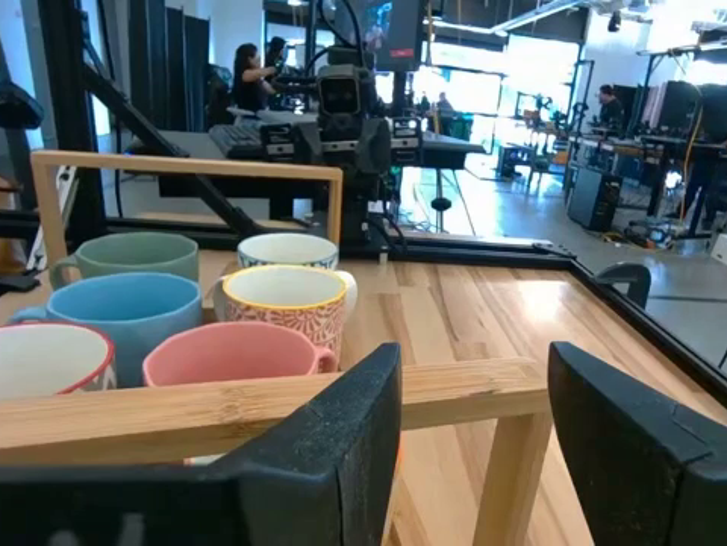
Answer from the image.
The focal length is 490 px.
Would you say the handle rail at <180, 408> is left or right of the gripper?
Left.

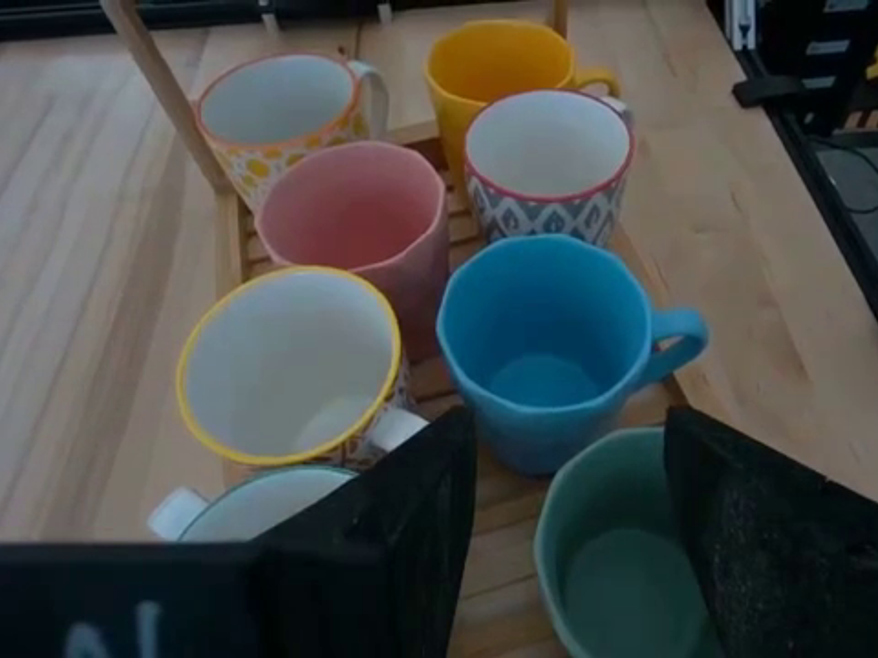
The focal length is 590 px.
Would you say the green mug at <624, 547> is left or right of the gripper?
Right.

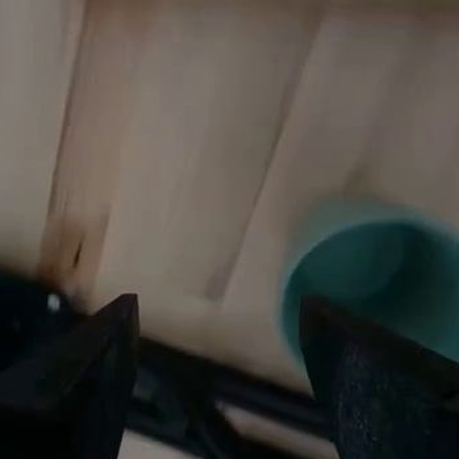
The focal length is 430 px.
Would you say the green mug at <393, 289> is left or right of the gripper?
Right.

